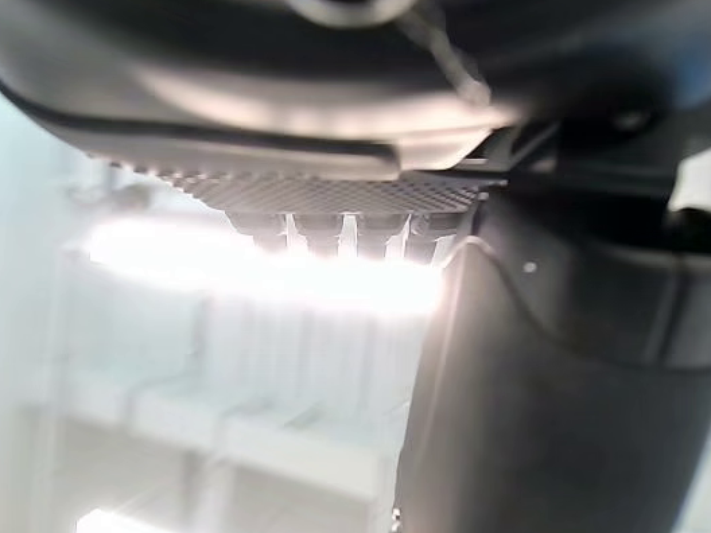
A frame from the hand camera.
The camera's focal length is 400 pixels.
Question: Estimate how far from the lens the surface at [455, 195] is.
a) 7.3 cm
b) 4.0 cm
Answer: a

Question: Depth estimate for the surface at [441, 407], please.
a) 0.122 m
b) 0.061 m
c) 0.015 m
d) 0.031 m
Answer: b

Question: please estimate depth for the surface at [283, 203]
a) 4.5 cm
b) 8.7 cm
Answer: b

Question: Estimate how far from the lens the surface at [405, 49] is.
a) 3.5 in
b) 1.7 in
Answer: b

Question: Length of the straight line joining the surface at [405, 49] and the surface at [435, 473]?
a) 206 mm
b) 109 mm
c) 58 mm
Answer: c

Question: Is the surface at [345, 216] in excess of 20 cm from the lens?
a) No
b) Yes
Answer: a

